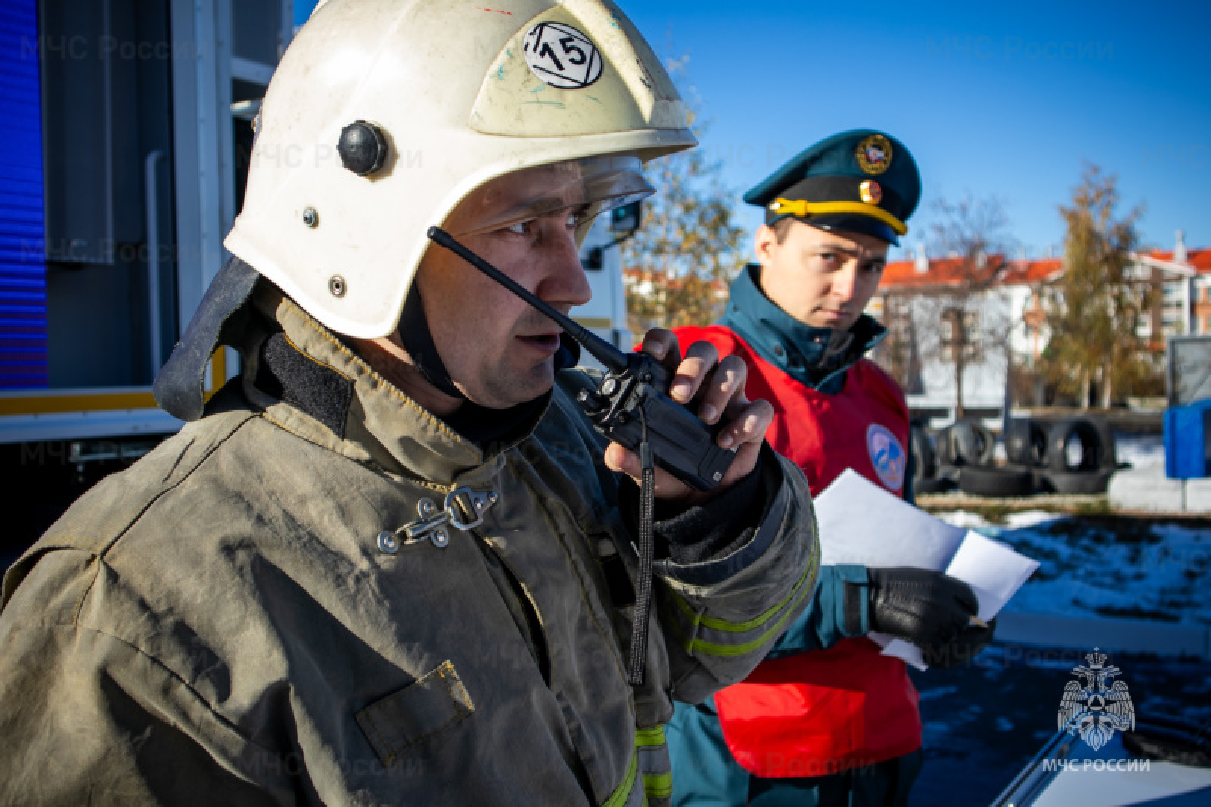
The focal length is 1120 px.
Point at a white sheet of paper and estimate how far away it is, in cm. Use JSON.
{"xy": [913, 544], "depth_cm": 122.6}
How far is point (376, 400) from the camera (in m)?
0.75
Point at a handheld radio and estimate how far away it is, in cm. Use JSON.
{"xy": [628, 394], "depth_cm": 79.6}
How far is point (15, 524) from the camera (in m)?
1.63
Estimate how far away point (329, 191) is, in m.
0.80
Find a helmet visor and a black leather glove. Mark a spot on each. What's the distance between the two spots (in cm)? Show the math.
Helmet visor: pixel (550, 194), depth: about 79.6 cm
Black leather glove: pixel (921, 606), depth: about 113.6 cm
Offset across the image: about 50.5 cm
Depth offset = 113.6 - 79.6 = 34.0 cm
Straight-line distance = sqrt(offset across the image^2 + depth offset^2) = sqrt(50.5^2 + 34.0^2) = 60.9 cm
